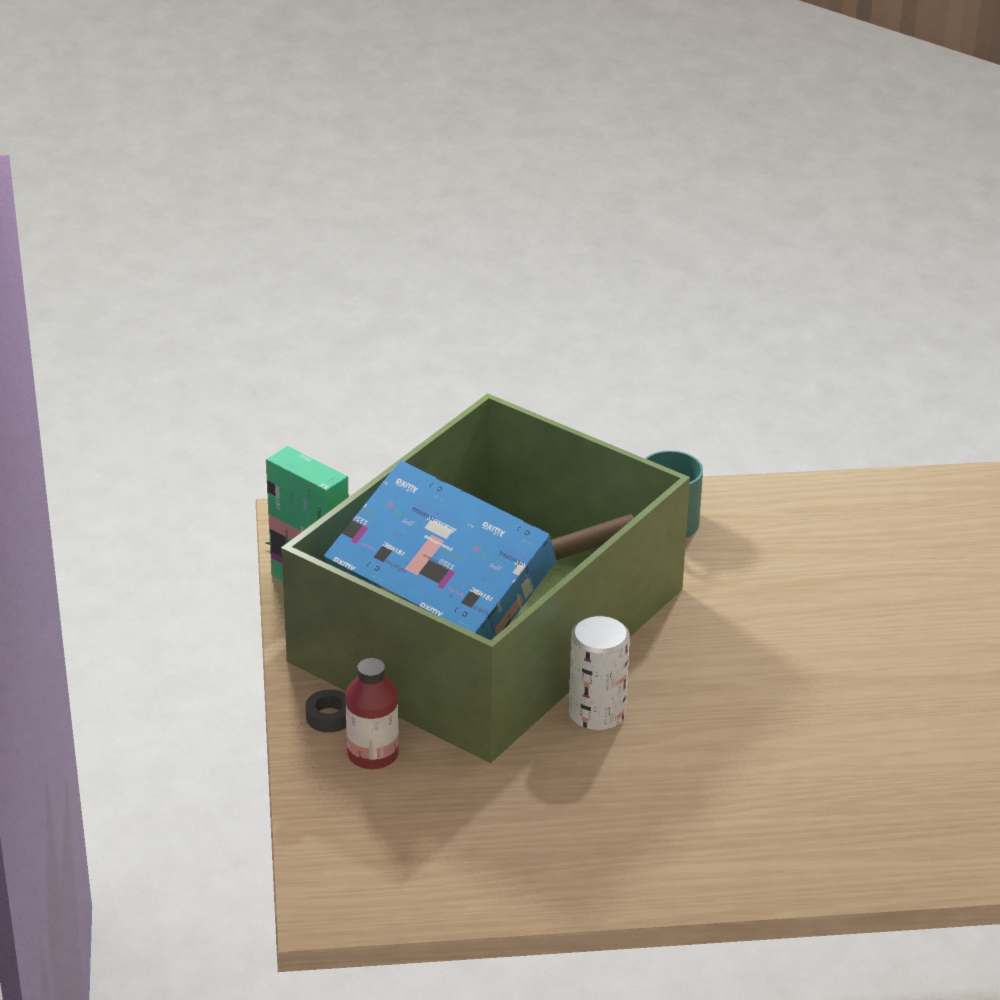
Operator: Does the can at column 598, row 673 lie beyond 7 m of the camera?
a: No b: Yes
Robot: a
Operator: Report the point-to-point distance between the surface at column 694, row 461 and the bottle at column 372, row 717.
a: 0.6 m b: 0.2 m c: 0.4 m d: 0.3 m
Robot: a
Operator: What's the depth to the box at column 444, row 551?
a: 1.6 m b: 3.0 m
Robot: b
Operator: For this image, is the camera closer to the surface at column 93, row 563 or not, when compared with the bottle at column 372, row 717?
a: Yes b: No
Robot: b
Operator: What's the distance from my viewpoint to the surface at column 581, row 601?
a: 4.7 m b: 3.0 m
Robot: b
